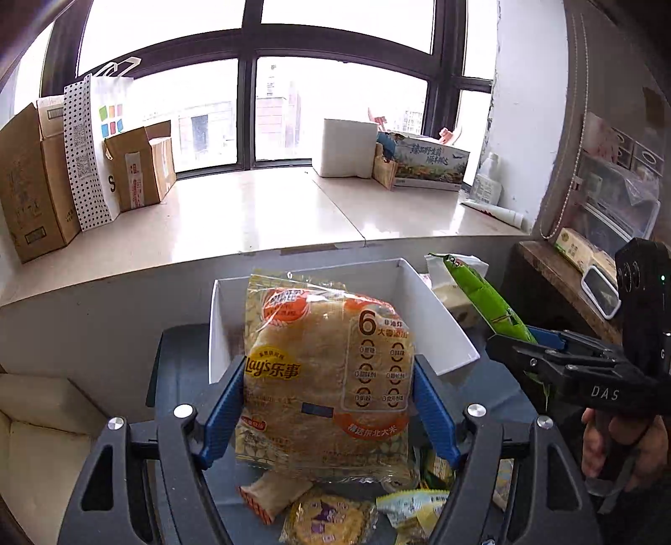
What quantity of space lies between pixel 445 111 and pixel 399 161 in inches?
17.53

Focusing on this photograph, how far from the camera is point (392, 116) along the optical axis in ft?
2.661

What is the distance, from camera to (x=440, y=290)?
409mm

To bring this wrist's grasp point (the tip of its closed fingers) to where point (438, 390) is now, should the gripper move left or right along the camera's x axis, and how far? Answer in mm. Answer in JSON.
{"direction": "right", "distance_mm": 41}

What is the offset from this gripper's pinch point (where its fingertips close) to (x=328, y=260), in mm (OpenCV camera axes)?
(-4, -85, 290)

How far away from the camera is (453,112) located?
0.753 m

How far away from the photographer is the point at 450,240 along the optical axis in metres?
0.481

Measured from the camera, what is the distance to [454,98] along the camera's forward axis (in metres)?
0.714

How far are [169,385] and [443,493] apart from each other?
390mm

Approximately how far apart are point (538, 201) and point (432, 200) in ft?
1.086

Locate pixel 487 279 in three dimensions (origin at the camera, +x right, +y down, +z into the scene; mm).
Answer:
(430, -30, 617)

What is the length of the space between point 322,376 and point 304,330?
0.064ft

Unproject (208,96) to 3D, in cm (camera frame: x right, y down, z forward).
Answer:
(-39.5, -62.5, 58.1)

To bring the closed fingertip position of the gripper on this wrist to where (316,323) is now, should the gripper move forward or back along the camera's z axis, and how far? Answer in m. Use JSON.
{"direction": "back", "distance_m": 0.029}

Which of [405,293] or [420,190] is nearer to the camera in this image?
[405,293]

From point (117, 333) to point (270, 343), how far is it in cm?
46.5

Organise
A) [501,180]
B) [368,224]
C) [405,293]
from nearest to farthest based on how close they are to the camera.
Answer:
[405,293] < [368,224] < [501,180]

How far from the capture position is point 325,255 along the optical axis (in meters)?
0.415

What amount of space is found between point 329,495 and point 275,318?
0.246 m

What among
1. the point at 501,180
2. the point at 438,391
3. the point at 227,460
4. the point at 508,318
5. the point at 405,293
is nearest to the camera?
the point at 438,391

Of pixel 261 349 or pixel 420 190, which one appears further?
pixel 420 190

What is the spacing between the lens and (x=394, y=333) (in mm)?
106

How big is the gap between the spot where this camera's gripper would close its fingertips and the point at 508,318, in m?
0.124

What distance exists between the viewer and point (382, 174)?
676 mm

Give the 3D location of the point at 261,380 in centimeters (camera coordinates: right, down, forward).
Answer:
(-2.8, 3.6, 9.7)

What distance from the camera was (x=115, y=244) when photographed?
1.217 ft

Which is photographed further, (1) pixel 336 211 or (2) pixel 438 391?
(1) pixel 336 211
